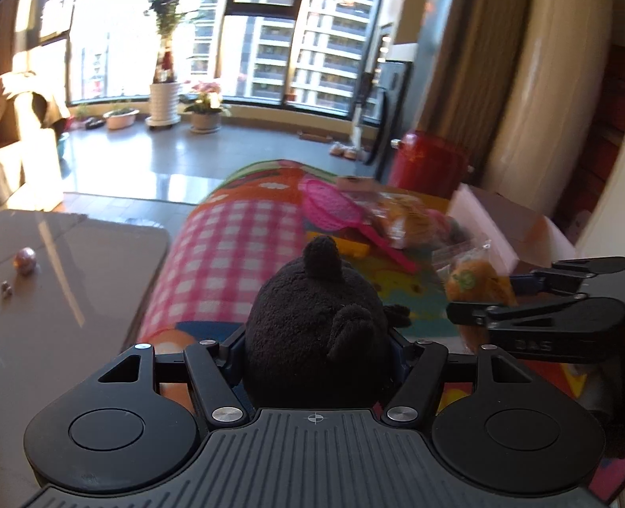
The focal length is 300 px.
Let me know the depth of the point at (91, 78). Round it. 213 centimetres
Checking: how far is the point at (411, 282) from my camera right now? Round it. 31 centimetres
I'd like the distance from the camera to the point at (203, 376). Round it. 7 centimetres
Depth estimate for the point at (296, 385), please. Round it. 9 centimetres
